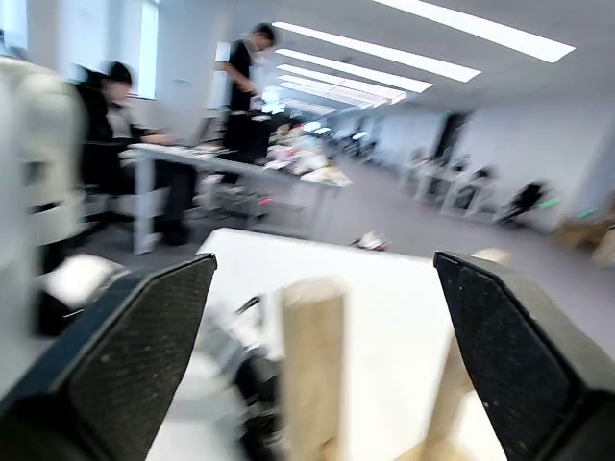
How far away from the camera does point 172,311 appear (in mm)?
74

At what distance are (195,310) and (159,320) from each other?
0.017 meters

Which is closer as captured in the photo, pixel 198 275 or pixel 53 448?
pixel 53 448

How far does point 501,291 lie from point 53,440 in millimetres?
88

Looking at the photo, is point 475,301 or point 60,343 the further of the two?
point 475,301

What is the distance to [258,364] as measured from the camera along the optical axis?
0.323m

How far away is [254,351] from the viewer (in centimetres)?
34.0

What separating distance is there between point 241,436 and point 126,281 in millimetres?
313

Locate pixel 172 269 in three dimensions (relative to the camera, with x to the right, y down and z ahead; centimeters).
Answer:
(-3.8, 0.6, 7.5)

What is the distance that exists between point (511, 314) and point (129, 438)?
0.082 m

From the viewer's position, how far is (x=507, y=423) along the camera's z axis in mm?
63

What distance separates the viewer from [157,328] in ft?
0.221

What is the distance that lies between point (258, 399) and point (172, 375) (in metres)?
0.271

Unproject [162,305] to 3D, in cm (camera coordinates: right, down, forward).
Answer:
(-3.7, 1.5, 7.0)

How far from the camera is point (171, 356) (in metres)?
0.073

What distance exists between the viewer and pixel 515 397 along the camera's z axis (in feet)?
0.199

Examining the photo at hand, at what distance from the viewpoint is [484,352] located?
7.1 centimetres

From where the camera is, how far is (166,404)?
7.2 centimetres

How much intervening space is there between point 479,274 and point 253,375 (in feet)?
0.983

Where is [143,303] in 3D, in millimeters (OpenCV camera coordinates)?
(-38, 13, 63)
